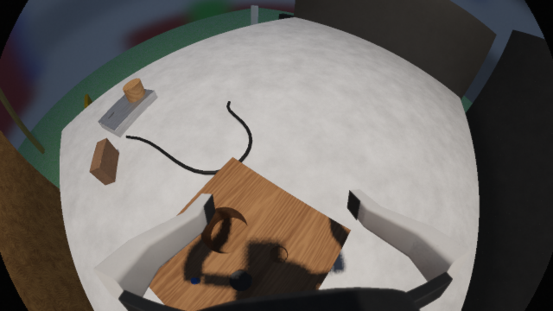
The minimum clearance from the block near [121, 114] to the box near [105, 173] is 5.1 cm.
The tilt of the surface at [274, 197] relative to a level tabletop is 0°.
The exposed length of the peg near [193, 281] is 0.9 cm.
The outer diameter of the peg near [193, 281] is 0.7 cm.
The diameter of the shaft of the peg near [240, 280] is 1.9 cm.
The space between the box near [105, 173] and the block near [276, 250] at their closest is 19.5 cm.
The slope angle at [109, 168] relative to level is 90°.
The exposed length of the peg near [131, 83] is 4.1 cm.
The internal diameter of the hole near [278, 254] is 1.7 cm.
